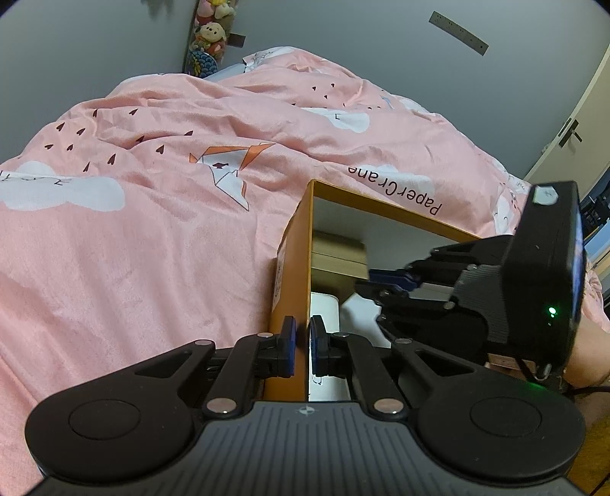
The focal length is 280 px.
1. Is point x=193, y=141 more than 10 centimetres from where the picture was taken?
Yes.
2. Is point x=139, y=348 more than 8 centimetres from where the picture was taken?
Yes.
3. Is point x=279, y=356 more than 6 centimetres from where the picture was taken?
Yes.
